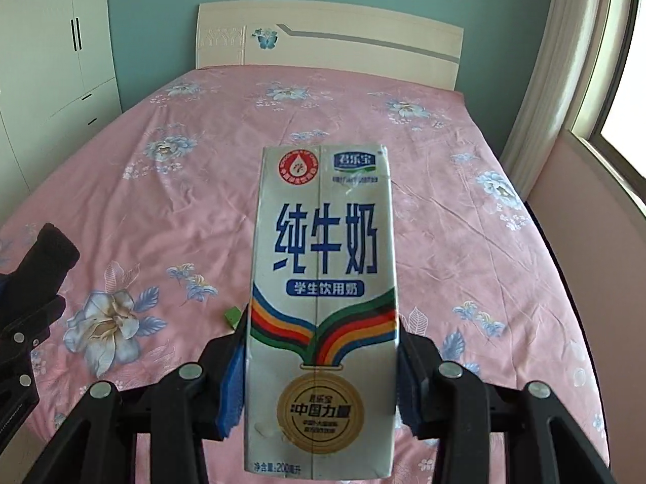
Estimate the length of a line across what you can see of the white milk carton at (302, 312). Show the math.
Actual span ≈ 4.8 cm
Endpoints: (248, 311), (397, 314)
Span in the image = sqrt((397 - 248)^2 + (314 - 311)^2) = 149 px
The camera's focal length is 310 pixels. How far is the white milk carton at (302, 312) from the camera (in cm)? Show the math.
Depth = focal length * actual span / span in the image = 310 * 4.8 / 149 = 10.0 cm
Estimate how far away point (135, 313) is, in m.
0.534
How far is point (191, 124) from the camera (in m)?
1.168
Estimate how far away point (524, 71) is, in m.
1.593
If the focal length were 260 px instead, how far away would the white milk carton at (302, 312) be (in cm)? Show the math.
Depth = focal length * actual span / span in the image = 260 * 4.8 / 149 = 8.4 cm
